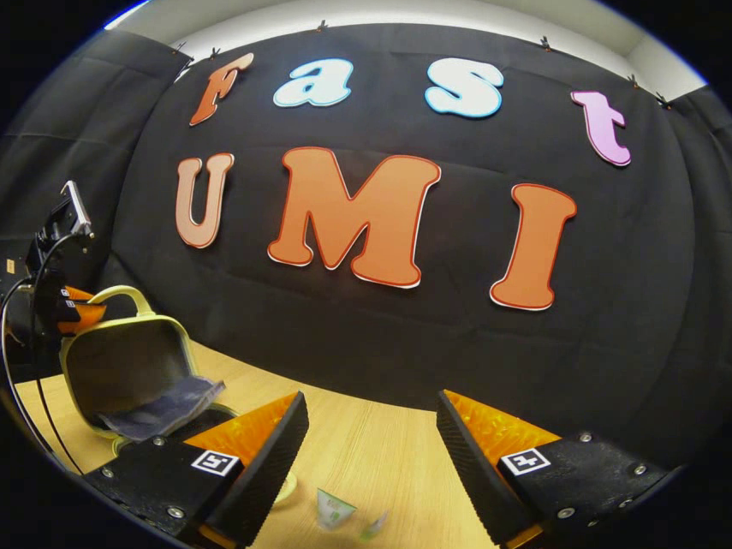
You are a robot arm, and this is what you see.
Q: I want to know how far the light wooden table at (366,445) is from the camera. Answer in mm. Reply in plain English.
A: The light wooden table at (366,445) lies at roughly 465 mm from the camera.
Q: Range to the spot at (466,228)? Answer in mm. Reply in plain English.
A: Relative to the camera, the spot at (466,228) sits at a depth of 494 mm.
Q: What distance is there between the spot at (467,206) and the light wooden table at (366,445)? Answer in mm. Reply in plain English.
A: Measured in 3D, the distance from the spot at (467,206) to the light wooden table at (366,445) is 578 mm.
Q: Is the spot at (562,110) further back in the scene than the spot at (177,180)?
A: nope
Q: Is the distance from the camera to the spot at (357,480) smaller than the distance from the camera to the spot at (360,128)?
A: yep
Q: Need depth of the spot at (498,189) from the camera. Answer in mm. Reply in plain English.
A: From the lens, the spot at (498,189) is about 469 mm away.
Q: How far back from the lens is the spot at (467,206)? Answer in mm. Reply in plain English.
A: The distance between the lens and the spot at (467,206) is 489 mm.
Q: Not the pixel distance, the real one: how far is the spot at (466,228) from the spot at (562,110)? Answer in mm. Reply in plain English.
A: The spot at (466,228) and the spot at (562,110) sit about 432 mm from each other.
